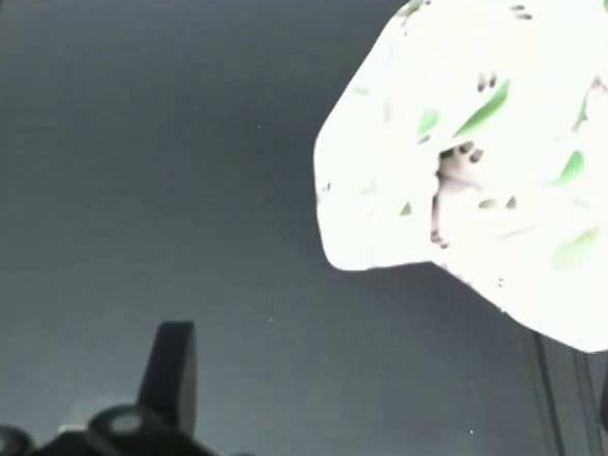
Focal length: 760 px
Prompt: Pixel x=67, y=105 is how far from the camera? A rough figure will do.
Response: 52cm

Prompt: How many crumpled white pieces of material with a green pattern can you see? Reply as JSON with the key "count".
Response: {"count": 1}

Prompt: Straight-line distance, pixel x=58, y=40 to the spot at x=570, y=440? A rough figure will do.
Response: 45cm

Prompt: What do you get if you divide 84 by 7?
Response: Dividing 84 by 7 gives 12.

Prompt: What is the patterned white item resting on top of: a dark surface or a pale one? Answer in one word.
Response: Dark

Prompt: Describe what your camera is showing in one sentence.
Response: A crumpled white cloth-like item with green leaf-like marks lies on a dark grey surface, with part of a black gripper visible at the lower left.

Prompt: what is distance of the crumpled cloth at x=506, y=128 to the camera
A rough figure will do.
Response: 20cm

